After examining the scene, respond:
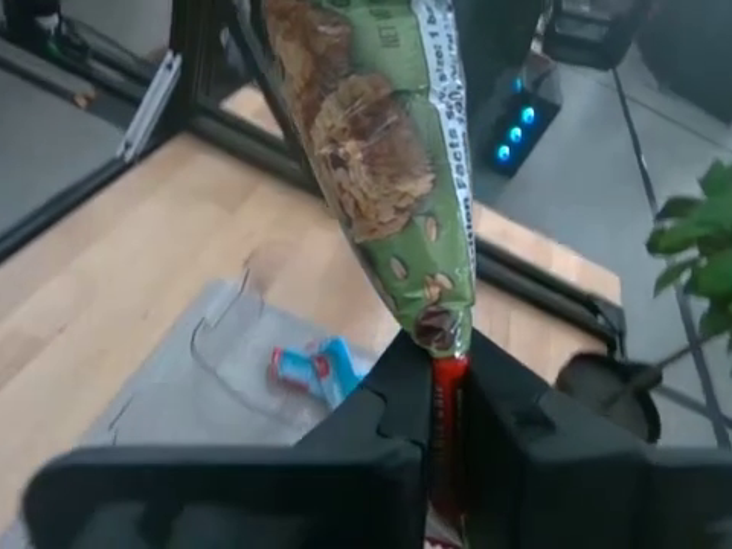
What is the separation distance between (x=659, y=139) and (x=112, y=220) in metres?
4.21

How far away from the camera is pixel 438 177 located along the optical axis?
0.268 ft

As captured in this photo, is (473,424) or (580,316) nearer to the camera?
(473,424)

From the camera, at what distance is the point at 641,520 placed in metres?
0.04

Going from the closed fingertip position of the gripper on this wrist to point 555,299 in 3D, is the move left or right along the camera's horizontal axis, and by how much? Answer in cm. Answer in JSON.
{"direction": "right", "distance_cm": 27.4}

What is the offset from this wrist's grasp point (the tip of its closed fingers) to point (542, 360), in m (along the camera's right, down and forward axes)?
(0.226, 0.099, 0.549)

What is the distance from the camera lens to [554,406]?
6.8 centimetres

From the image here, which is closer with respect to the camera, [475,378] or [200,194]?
[475,378]

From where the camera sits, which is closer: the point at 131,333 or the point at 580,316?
the point at 131,333

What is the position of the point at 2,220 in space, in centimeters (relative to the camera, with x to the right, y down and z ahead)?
(-38.3, -5.7, 52.9)

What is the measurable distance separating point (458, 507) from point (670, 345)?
2367 millimetres

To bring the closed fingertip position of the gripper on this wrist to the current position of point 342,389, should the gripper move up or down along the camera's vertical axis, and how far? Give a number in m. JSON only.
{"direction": "down", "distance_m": 0.094}

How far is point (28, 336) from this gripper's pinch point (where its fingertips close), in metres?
0.47

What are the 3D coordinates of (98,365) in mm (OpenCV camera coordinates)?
(-243, 83, 454)

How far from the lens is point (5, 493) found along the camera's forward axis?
1.196 ft

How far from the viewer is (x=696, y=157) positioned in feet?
12.24

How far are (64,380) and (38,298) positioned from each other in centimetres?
10.1

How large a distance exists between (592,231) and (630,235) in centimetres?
28.5

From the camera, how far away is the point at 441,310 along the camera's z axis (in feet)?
0.28

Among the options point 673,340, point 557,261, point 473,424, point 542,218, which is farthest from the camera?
point 542,218

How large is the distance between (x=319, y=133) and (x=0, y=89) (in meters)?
2.14

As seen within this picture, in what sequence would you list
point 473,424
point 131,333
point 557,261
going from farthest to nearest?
point 557,261 > point 131,333 > point 473,424

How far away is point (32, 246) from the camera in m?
0.52

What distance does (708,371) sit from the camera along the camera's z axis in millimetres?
2089

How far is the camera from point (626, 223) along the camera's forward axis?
264.5 centimetres

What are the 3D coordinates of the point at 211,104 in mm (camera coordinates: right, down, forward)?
(-231, -255, 742)

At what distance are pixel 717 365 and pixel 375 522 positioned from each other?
2.68 meters
